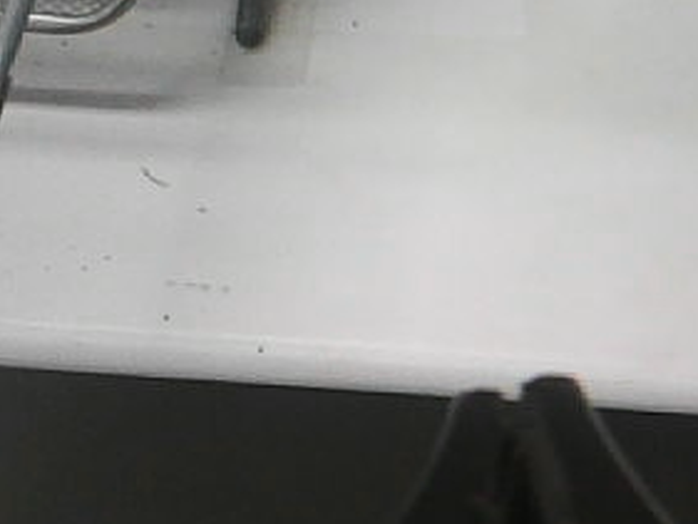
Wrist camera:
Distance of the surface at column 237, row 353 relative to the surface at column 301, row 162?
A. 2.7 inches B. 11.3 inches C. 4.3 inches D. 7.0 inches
A. 2.7 inches
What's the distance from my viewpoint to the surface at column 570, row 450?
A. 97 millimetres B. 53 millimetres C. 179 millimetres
A. 97 millimetres
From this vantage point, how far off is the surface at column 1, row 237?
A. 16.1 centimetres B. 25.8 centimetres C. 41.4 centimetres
C. 41.4 centimetres
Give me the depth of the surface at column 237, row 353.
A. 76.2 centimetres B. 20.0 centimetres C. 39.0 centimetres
C. 39.0 centimetres
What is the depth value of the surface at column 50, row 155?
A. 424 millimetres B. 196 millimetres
A. 424 millimetres
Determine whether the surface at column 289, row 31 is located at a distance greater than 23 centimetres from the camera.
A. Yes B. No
A. Yes
